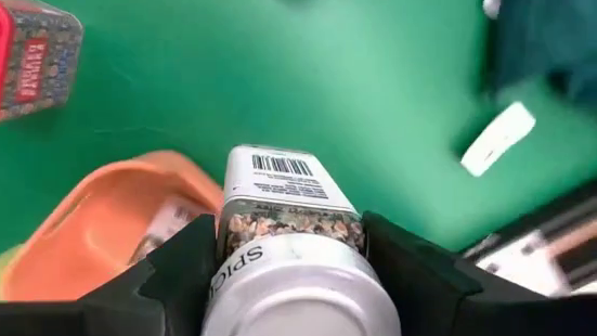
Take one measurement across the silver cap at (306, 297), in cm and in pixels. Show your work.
Actual size ≈ 3.8 cm
Edges: (210, 297), (388, 297)
Apparent size = 388 - 210 = 178 px
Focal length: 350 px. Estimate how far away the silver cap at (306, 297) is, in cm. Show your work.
Depth = focal length · actual size / apparent size = 350 · 3.8 / 178 = 7.5 cm
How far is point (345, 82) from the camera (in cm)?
25.0
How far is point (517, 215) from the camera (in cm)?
28.4
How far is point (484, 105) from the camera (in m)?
0.26
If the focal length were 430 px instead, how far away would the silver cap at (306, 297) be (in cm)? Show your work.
Depth = focal length · actual size / apparent size = 430 · 3.8 / 178 = 9.2 cm
